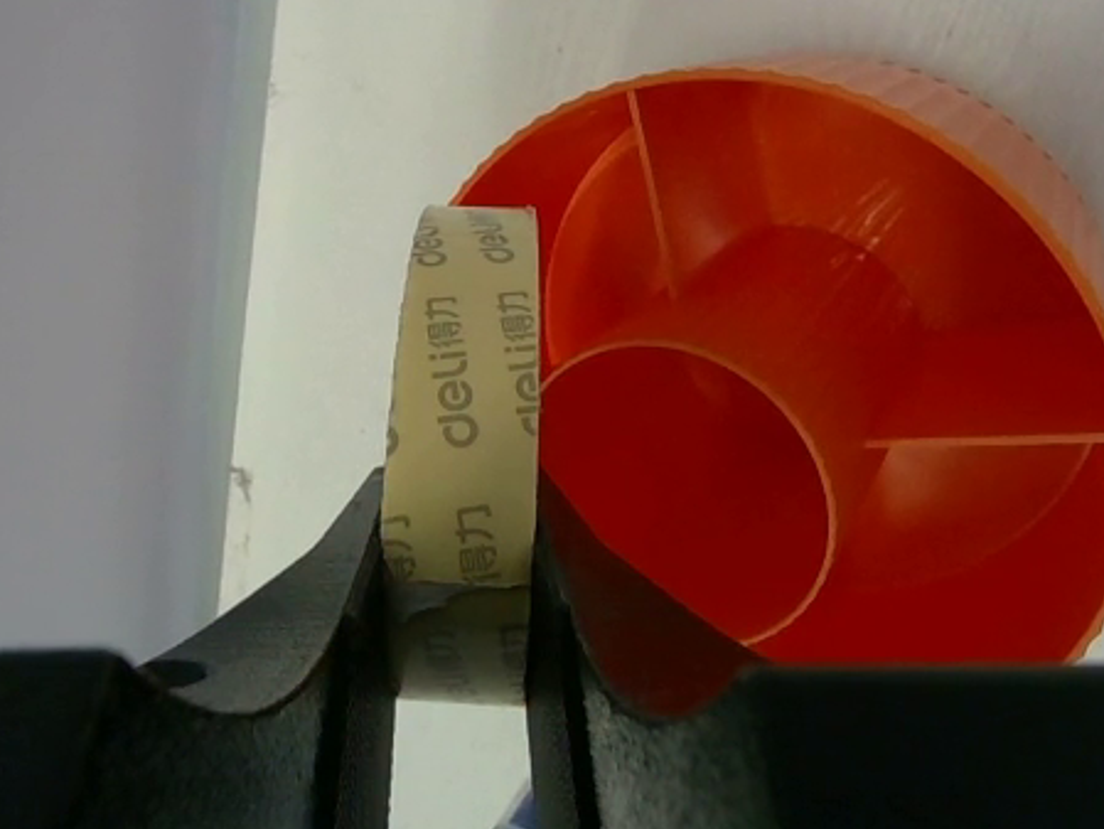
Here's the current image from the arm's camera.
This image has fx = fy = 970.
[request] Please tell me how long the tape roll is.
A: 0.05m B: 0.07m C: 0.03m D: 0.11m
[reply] B
